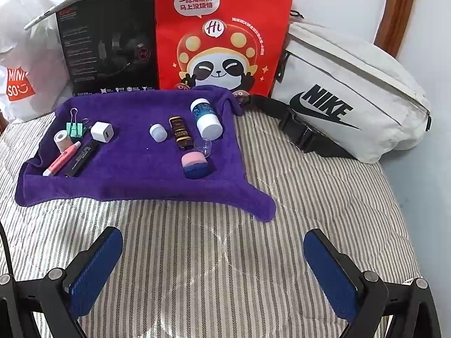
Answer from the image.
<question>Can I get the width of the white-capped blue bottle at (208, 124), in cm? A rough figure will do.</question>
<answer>3 cm</answer>
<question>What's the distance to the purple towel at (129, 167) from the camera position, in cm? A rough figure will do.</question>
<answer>30 cm</answer>
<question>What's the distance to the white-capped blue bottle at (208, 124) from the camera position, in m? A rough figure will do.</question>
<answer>0.32 m</answer>
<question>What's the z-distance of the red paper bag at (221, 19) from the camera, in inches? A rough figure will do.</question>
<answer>12 in</answer>
